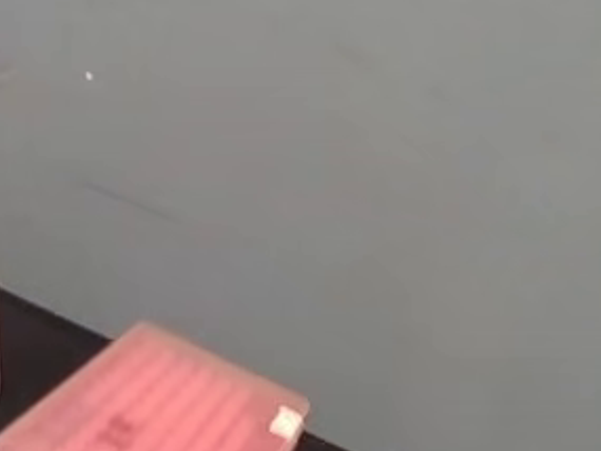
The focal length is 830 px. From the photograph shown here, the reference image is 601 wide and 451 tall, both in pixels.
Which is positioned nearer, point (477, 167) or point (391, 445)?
point (477, 167)

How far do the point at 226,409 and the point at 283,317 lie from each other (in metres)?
0.371

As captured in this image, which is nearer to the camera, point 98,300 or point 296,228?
point 296,228

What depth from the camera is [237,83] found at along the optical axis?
647 mm

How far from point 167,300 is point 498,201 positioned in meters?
0.282

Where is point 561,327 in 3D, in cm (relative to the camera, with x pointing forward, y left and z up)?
(64.5, -19.4, -7.8)

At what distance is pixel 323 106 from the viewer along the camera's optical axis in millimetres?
639

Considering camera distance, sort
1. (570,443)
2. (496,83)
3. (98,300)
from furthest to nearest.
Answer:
(98,300), (570,443), (496,83)

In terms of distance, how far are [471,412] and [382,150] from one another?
22.2 centimetres

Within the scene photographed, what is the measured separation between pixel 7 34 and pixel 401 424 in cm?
46.0

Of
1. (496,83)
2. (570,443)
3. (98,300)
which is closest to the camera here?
(496,83)

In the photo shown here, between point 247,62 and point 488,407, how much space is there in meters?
0.331

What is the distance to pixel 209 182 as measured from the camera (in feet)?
2.211

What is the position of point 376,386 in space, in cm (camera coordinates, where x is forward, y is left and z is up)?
(68.9, -6.1, -13.3)

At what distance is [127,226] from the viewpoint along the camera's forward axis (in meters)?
0.700

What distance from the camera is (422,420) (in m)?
0.688

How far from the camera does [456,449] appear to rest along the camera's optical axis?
2.258ft

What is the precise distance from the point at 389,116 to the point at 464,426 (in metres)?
0.257

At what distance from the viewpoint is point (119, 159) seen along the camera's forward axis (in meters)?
0.685

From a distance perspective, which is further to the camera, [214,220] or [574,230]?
[214,220]

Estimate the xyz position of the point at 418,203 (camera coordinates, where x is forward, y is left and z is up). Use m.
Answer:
(0.643, -0.087, 0.016)

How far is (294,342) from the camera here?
0.694 meters

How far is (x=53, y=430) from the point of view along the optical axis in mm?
267
